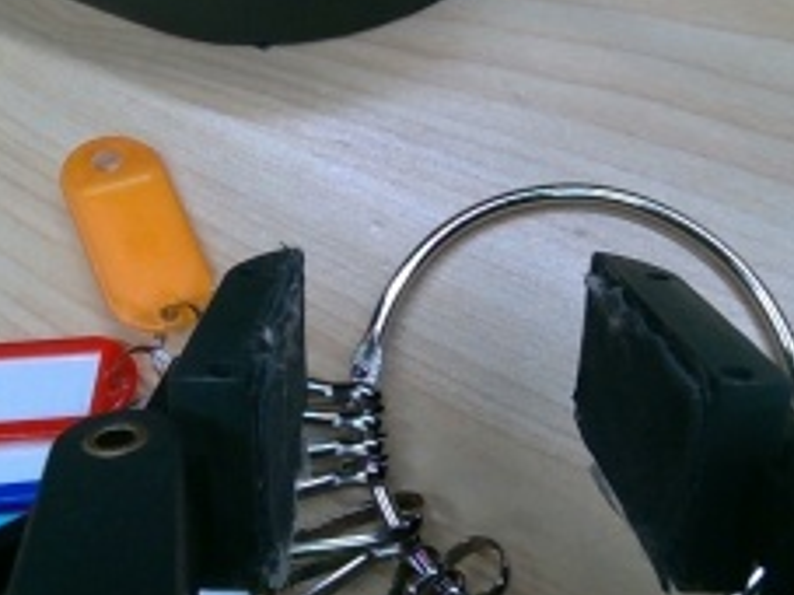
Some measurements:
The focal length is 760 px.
The camera sees the orange tag at a depth of 0.15 metres.
A grasp on the orange tag requires a jaw opening of about 0.02 metres.
